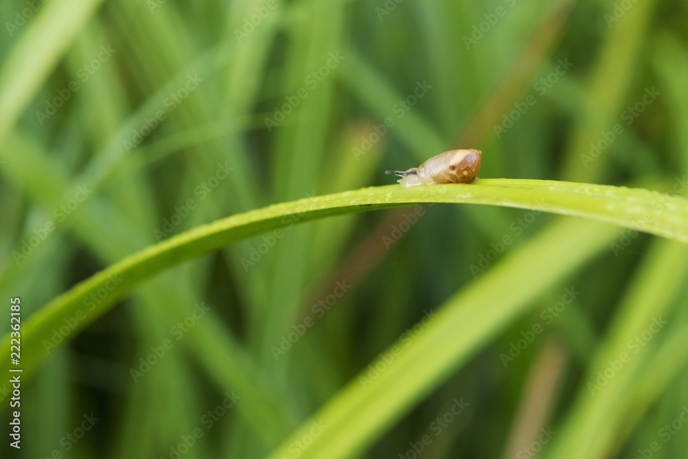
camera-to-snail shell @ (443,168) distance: 10 cm
